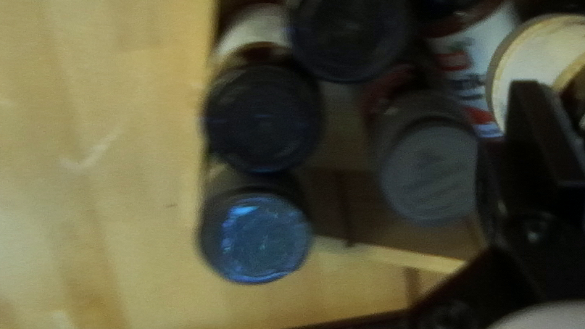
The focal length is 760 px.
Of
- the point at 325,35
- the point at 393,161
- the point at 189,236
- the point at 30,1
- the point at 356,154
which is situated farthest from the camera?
the point at 189,236

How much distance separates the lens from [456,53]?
33.8 cm

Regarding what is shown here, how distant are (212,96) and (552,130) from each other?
5.84 inches

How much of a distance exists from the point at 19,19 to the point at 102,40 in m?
0.039

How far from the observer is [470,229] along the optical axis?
36.1cm

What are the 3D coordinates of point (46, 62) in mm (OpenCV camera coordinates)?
(-120, -51, 383)

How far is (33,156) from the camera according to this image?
1.326ft

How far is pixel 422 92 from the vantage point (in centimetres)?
29.9

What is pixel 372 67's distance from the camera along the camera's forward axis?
0.264 meters

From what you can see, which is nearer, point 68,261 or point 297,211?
point 297,211

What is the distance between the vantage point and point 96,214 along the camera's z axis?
0.421m

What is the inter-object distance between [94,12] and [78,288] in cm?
15.9

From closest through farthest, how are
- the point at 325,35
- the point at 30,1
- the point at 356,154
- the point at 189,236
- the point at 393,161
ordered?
the point at 325,35, the point at 393,161, the point at 30,1, the point at 356,154, the point at 189,236

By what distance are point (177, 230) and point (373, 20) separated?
0.211m

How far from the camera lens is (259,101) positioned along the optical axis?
0.270 metres

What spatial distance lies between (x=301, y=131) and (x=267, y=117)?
1.3cm

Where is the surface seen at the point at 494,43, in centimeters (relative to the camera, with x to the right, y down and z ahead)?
(9.0, -5.4, 33.1)

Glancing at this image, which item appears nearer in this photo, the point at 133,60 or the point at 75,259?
the point at 133,60

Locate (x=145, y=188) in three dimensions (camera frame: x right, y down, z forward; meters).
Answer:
(-0.078, 0.012, 0.416)

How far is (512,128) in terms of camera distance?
163 mm

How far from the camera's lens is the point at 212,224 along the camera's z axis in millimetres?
285

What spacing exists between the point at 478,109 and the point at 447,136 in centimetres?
6.8
